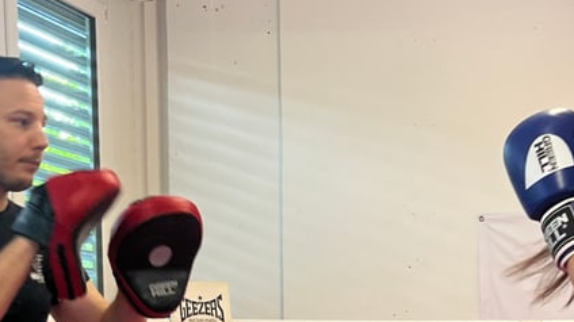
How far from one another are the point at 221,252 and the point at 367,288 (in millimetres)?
547

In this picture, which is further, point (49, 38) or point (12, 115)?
point (49, 38)

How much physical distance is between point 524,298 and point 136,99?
1602 mm

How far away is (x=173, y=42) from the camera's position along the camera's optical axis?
3666 millimetres

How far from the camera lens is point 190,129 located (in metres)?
3.59

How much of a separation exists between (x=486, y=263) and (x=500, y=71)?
0.64 meters

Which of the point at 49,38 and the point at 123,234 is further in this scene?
the point at 49,38

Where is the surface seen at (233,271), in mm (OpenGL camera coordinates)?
(-187, -387, -3445)

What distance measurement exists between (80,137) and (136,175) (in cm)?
30

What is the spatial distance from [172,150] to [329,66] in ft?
2.17

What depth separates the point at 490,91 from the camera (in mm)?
3240

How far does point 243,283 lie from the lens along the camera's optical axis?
3428 millimetres

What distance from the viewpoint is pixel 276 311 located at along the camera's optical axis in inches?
132

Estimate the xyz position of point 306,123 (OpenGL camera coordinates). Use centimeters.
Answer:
(7, 13, -342)

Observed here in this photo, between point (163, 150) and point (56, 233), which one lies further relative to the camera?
point (163, 150)

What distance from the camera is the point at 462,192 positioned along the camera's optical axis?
10.6 feet

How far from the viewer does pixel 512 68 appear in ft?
10.6

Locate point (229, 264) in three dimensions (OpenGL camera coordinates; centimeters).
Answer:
(-20, -36, -346)

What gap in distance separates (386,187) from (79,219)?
2059mm

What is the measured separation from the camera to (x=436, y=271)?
10.6 feet

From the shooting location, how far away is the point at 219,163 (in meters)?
3.53
